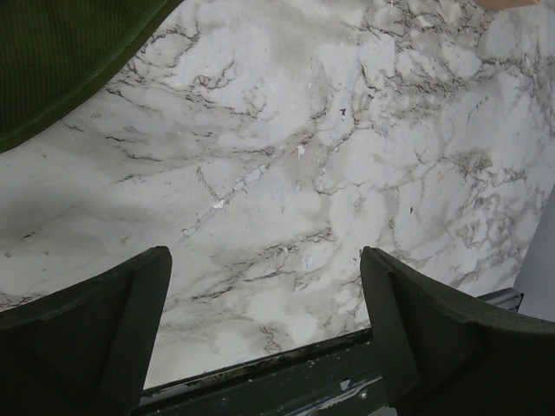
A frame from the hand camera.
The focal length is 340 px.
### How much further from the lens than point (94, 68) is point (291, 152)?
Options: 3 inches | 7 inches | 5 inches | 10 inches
3 inches

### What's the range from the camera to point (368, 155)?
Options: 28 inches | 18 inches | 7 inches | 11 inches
11 inches

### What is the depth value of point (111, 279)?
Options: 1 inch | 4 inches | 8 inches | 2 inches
4 inches

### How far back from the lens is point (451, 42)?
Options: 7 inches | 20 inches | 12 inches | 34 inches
12 inches

